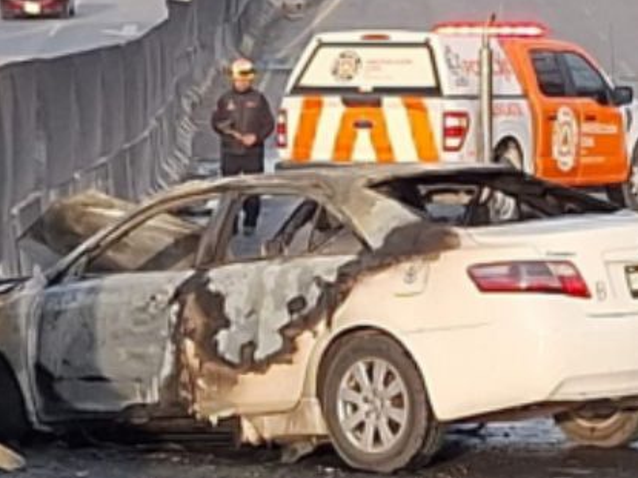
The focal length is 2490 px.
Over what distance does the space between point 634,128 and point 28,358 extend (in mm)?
13787

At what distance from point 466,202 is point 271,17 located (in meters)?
42.7

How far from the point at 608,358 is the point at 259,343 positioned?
5.59ft

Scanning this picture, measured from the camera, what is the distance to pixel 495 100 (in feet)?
77.9

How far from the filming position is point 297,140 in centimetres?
2359

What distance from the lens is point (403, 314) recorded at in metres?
11.3

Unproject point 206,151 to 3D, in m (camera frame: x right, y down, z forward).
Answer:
(-1.49, -1.16, 33.10)

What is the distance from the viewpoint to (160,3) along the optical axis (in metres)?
67.9

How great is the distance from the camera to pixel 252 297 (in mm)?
11869

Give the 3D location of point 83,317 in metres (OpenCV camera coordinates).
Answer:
(-1.18, 0.39, 12.48)

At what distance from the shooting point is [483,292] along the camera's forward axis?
439 inches

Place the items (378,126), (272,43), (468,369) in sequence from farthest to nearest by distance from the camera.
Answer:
(272,43)
(378,126)
(468,369)

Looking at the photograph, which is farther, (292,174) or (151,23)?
(151,23)

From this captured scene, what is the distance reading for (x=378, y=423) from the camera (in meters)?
11.4

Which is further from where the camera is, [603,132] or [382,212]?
[603,132]

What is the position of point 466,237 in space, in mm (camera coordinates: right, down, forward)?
(671, -7, 11354)

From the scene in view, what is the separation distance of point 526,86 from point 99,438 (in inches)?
471

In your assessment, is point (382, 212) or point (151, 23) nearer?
point (382, 212)

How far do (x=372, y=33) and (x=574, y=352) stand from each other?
516 inches

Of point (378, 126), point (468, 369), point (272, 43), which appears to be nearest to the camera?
point (468, 369)

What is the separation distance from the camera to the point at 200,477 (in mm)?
11783

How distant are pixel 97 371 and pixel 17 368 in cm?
50

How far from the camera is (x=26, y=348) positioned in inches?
498
